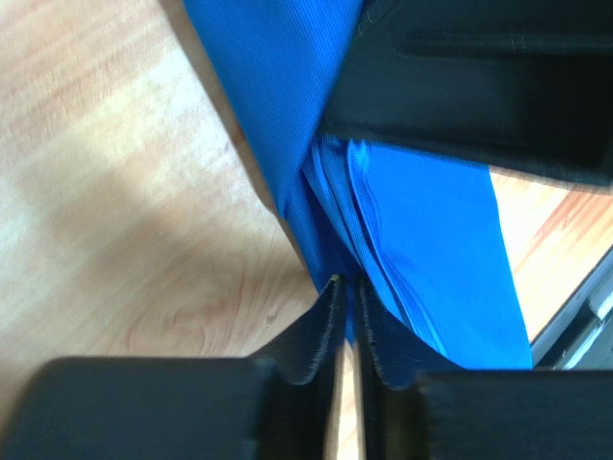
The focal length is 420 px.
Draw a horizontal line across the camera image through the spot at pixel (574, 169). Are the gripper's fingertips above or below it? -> Below.
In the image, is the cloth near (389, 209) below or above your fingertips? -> Above.
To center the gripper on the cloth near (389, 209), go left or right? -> Right.
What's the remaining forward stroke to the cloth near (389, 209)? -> 23 mm.
